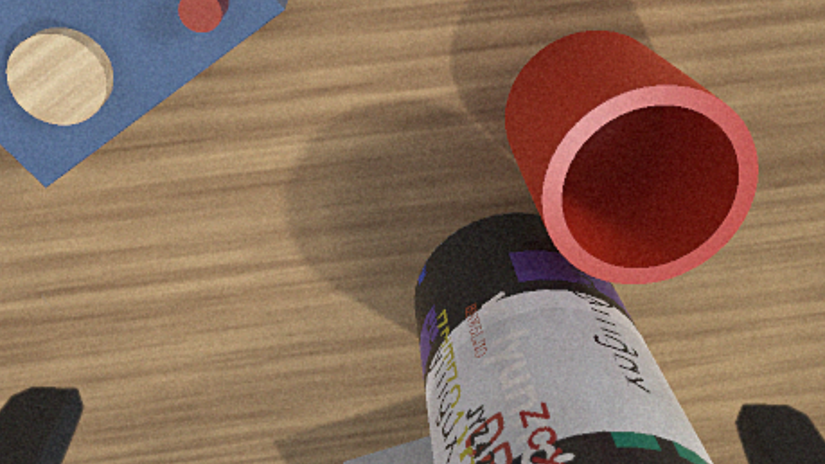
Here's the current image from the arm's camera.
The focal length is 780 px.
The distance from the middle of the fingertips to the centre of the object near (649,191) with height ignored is 7.2cm.
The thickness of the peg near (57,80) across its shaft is 2.5cm.
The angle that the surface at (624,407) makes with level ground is 90°.
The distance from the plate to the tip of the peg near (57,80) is 0.7cm.
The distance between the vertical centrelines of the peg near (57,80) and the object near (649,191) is 15.4cm.
